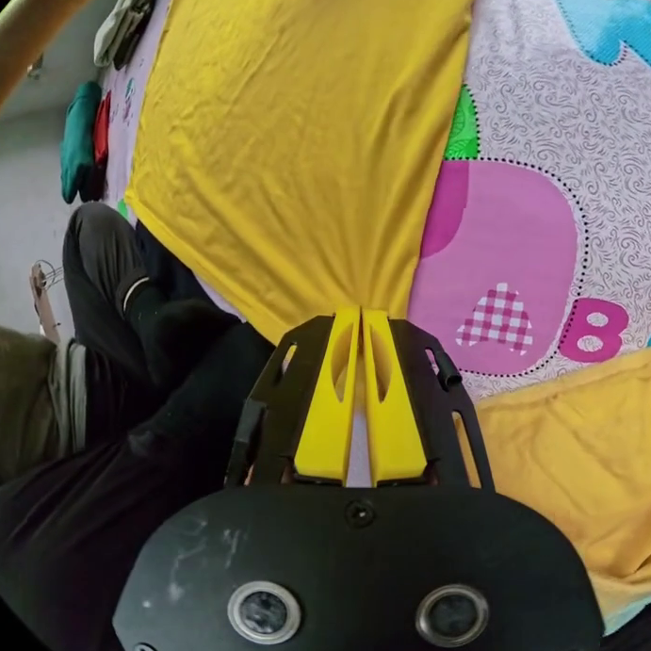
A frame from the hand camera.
distance from camera to point <307, 177>? Use centimetres. Number only.
20.6
closer to camera: point <247, 214> or point <327, 182>?
point <327, 182>
Point <137, 289> is how far from point <194, 126>? Use centimetres. Number only.
32.6
Is point <194, 126> located more distant from the camera compared to point <226, 83>?
yep
Depth of point <137, 289> from the viewer? Use centimetres. Number only.
45.5
Please report the distance between the lens and point <185, 437>. Use centimetres. Number only.
33.2
What is the true 3D distance from point <327, 182> to point <247, 214>? Use centimetres. Number only.
10.8
Estimate how far point <307, 177> lies from point <185, 437> in the physical scene. Use centimetres. Number only.
36.1
